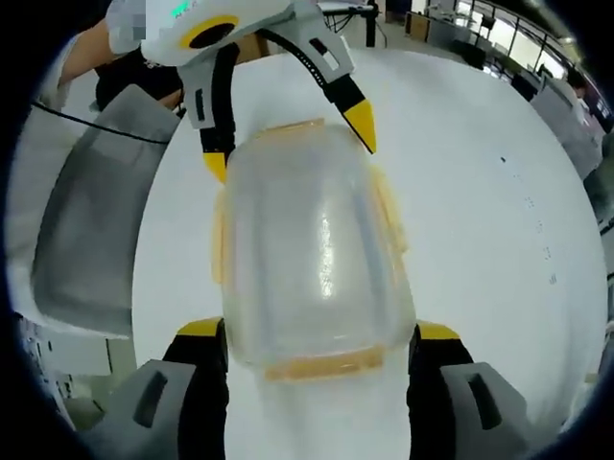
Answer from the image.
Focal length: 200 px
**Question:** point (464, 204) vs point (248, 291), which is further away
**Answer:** point (464, 204)

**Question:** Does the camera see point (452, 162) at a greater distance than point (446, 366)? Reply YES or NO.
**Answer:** YES

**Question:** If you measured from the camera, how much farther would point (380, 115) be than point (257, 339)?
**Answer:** 15.9 cm

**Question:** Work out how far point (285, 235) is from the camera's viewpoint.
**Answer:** 12.1 cm

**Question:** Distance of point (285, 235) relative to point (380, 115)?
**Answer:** 25.2 cm

